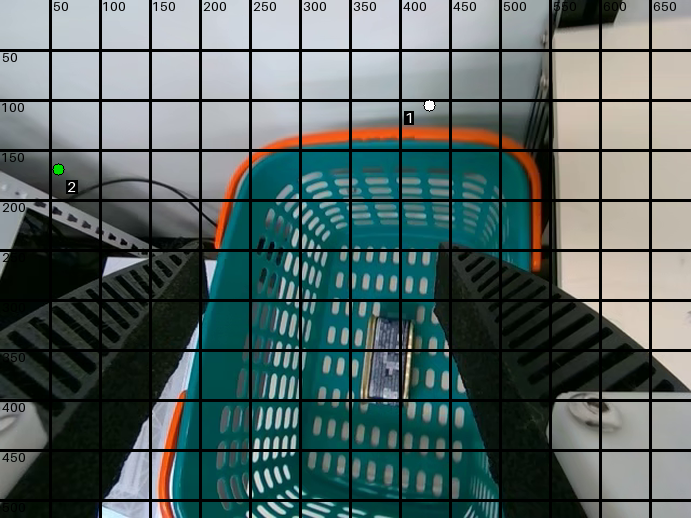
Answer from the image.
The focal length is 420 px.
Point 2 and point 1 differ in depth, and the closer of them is point 1.
